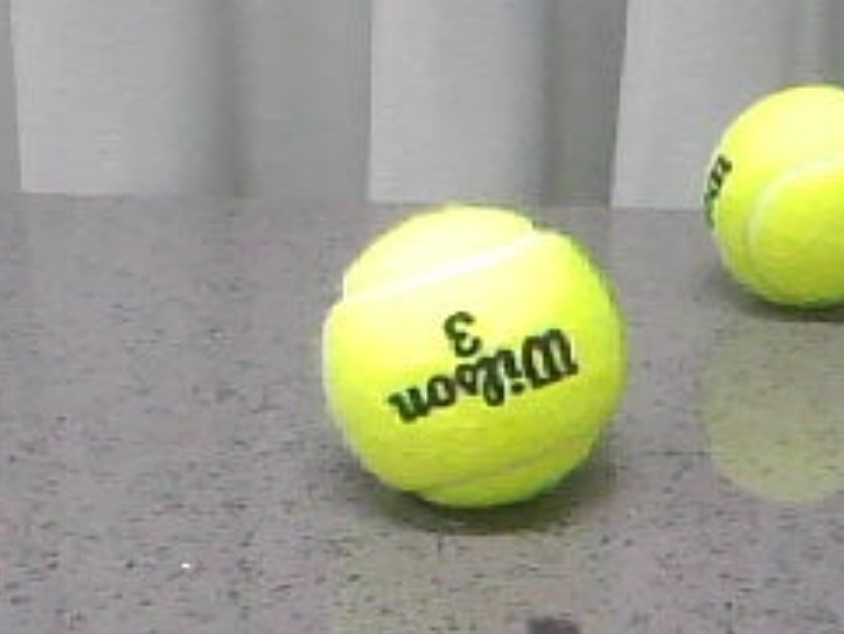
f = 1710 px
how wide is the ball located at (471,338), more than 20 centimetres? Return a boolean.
False

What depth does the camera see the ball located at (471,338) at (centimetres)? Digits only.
36.5

